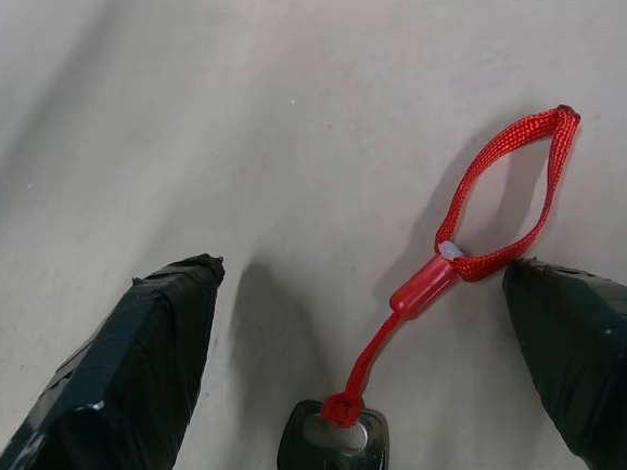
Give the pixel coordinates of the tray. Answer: not in frame
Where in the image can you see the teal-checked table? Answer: not visible
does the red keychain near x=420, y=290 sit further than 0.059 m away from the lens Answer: yes
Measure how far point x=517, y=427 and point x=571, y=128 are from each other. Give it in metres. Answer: 0.070
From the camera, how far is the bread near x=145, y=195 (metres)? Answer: not in this picture
